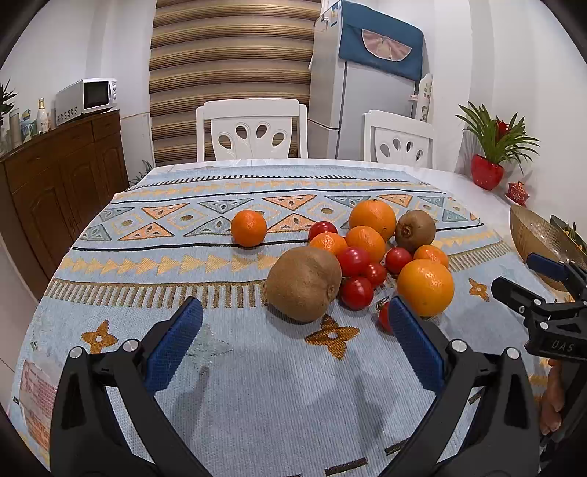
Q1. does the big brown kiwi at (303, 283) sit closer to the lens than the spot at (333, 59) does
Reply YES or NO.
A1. YES

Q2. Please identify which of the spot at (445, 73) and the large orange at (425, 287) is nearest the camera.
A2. The large orange at (425, 287)

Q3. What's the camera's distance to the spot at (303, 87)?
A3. About 152.3 cm

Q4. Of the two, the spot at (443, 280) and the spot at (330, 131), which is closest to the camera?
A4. The spot at (443, 280)

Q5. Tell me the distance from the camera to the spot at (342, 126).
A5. About 112.6 cm

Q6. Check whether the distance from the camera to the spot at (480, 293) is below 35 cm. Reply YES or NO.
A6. YES

